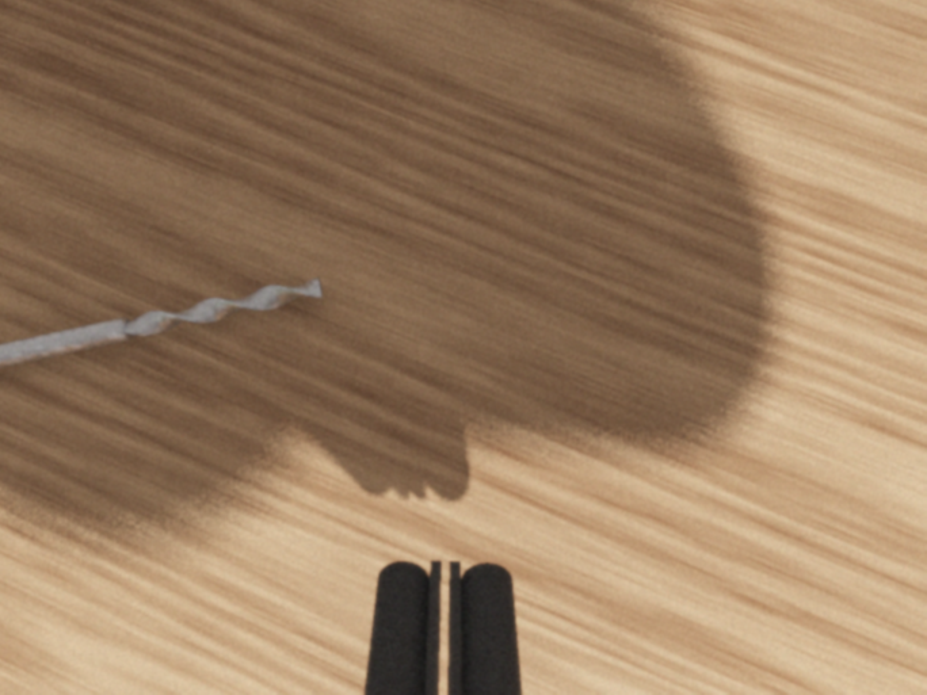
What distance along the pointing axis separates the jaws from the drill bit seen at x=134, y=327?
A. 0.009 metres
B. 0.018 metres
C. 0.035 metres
C
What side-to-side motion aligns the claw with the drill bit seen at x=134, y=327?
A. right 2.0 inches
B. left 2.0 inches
B
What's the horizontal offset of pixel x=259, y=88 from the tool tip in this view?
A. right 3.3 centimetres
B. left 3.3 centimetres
B
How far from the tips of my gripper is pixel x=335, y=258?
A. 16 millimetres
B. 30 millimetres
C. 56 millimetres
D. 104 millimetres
C
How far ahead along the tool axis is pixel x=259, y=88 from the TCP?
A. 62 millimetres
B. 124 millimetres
A
